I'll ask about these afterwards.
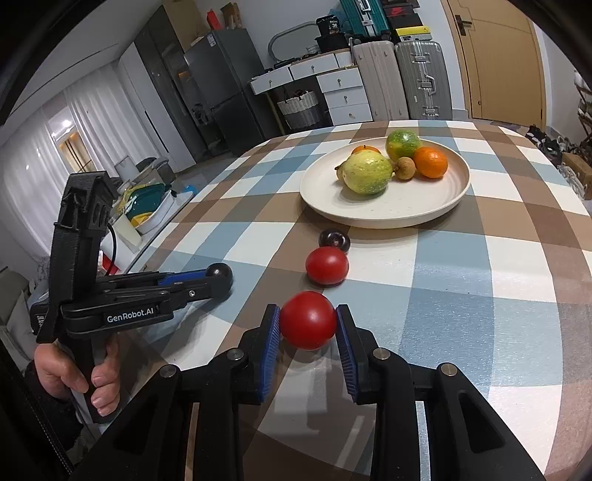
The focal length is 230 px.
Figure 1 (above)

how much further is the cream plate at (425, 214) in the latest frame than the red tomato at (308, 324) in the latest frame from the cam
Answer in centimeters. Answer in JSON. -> {"value_cm": 5.7}
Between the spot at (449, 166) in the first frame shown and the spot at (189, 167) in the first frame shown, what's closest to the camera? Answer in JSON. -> {"value": "spot at (449, 166) in the first frame shown"}
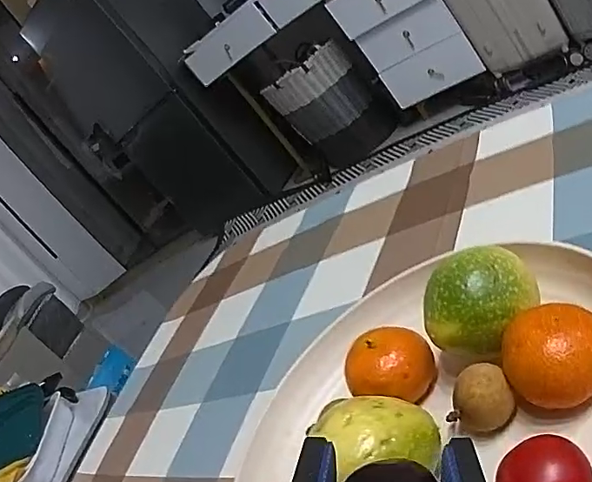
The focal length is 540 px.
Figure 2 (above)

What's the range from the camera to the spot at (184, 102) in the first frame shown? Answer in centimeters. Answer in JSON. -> {"value_cm": 220.1}
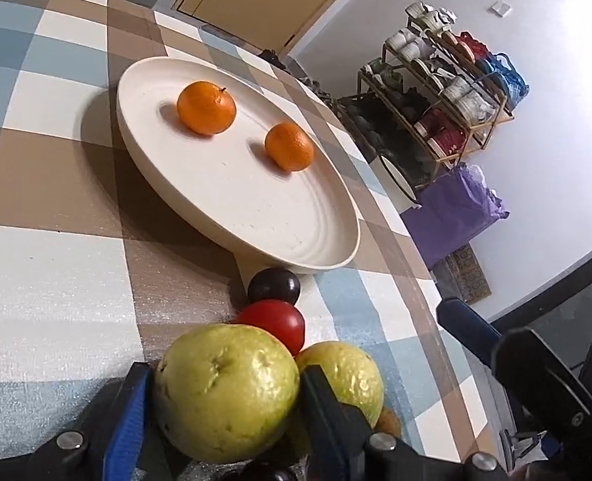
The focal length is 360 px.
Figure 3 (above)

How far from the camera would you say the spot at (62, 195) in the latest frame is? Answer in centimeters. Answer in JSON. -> {"value_cm": 15.7}
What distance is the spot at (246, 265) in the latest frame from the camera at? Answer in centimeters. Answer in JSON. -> {"value_cm": 22.7}
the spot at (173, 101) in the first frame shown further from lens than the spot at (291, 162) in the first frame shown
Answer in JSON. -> {"value": true}
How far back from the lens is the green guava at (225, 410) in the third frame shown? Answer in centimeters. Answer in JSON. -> {"value_cm": 9.0}
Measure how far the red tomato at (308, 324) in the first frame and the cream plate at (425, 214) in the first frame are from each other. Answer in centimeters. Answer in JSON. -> {"value_cm": 13.3}
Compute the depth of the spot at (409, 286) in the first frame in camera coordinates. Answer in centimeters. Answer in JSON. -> {"value_cm": 16.1}
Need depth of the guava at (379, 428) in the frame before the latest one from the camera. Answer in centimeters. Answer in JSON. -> {"value_cm": 18.4}
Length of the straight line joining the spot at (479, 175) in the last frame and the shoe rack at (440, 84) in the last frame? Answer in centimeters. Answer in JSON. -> {"value_cm": 51.8}
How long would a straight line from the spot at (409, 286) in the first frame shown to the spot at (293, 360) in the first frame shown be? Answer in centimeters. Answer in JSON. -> {"value_cm": 10.2}
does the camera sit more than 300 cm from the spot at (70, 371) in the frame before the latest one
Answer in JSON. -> {"value": false}
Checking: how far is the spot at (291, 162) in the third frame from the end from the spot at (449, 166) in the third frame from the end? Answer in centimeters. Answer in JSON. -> {"value_cm": 27.5}
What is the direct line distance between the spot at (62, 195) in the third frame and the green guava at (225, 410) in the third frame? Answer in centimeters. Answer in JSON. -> {"value_cm": 14.2}
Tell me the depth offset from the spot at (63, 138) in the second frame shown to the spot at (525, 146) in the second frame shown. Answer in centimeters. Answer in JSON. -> {"value_cm": -261.3}
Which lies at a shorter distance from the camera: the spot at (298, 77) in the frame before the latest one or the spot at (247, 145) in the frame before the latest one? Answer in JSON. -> {"value": "spot at (298, 77) in the frame before the latest one"}
